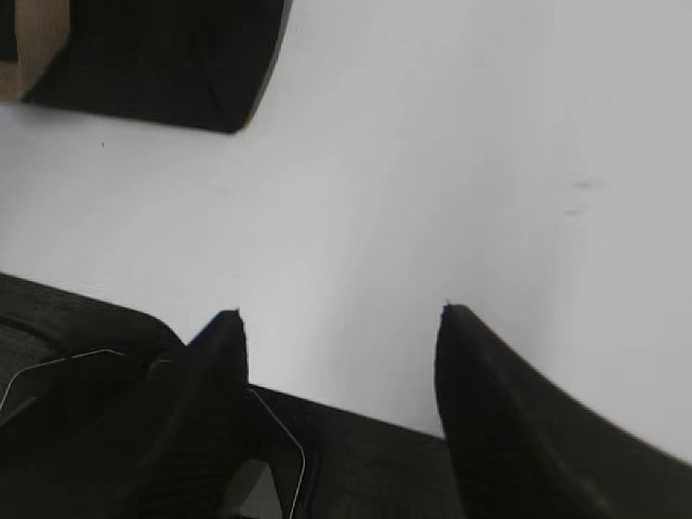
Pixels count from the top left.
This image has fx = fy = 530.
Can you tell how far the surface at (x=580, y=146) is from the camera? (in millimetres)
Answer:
~367 millimetres
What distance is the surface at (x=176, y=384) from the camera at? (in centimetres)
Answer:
~8.6 centimetres
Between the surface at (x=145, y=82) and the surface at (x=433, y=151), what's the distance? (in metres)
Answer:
~0.191 metres
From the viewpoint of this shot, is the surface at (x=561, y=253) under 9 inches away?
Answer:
no
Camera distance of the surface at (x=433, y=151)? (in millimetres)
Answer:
~368 millimetres
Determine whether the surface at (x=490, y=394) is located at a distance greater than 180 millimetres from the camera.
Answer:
no
